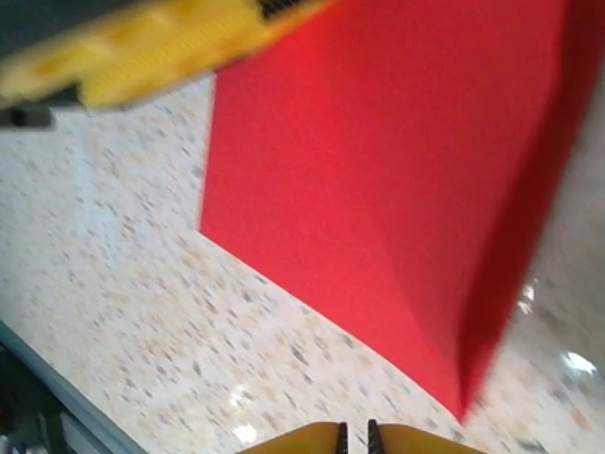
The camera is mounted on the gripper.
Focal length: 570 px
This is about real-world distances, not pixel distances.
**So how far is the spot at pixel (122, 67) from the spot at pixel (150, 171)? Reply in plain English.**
Close to 8.8 cm.

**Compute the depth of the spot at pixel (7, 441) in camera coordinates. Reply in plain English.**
I'd say 40.8 cm.

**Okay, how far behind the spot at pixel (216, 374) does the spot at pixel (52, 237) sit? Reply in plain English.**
I'd say 8.0 cm.

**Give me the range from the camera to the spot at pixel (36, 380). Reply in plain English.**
Depth: 35.3 cm.

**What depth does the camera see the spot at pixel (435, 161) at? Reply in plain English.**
Its depth is about 10.9 cm.

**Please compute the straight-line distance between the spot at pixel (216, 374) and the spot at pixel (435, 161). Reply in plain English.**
approx 11.8 cm

